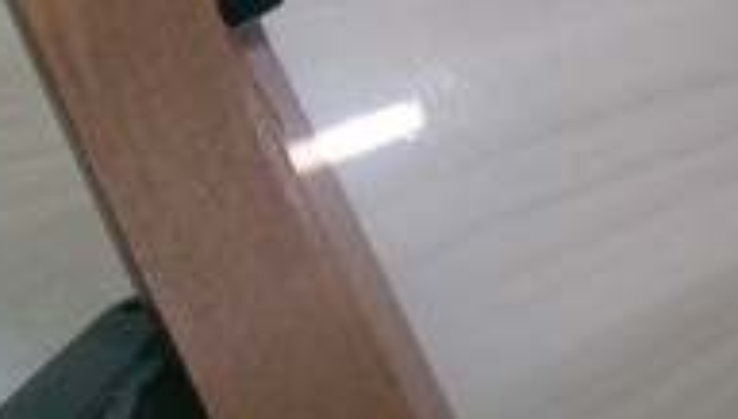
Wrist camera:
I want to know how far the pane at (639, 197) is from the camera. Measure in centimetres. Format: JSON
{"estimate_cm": 17.3}
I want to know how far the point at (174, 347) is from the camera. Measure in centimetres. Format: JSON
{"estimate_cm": 7.8}
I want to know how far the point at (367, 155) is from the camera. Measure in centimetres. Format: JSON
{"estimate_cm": 16.0}
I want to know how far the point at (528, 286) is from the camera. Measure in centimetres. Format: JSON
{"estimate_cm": 15.5}
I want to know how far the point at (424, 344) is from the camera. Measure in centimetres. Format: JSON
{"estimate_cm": 14.3}
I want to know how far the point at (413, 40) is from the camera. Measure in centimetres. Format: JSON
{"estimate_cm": 17.7}
